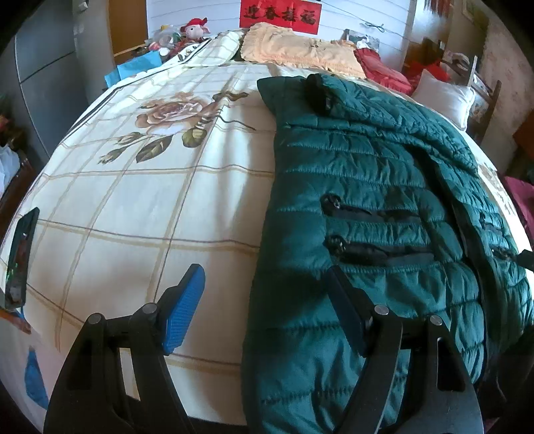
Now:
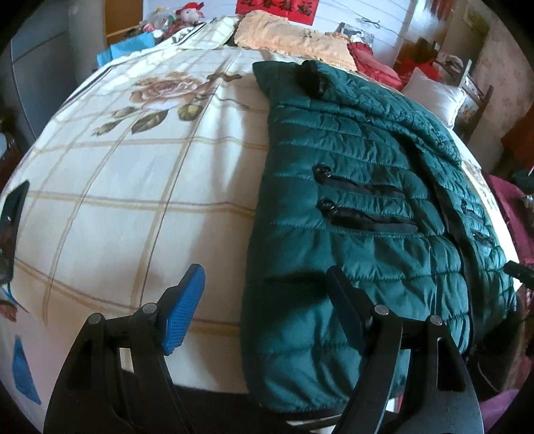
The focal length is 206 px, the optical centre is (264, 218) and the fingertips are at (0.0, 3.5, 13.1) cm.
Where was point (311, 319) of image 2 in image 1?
[312, 365]
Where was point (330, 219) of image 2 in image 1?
[339, 257]
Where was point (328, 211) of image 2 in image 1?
[337, 248]
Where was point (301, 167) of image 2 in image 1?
[308, 198]
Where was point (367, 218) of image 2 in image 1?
[380, 251]
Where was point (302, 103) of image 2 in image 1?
[309, 122]
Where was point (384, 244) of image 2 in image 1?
[397, 281]
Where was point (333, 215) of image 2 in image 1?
[342, 252]
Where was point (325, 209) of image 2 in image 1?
[334, 246]
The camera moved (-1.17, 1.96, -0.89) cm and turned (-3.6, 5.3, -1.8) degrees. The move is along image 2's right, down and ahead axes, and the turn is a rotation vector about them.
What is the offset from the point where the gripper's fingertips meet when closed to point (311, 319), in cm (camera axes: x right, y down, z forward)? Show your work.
Match in image 1: (312, 365)
Lens distortion: too large to triangulate
Depth ≈ 10.6 cm
Right of the camera ≈ 2.7 cm
Down from the camera ≈ 5.8 cm
Offset = (right, down, depth) − fingertips = (2.7, 5.8, 10.6) − (0.0, 3.5, 13.1) = (2.7, 2.3, -2.5) cm
Between the fingers? maybe
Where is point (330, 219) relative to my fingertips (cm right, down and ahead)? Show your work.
Match in image 1: (339, 257)
Lens distortion: too large to triangulate
Depth ≈ 15.1 cm
Right of the camera ≈ 5.0 cm
Down from the camera ≈ 0.1 cm
Offset = (right, down, depth) − fingertips = (5.0, 0.1, 15.1) − (0.0, 3.5, 13.1) = (5.0, -3.4, 2.0) cm
Between the fingers? no
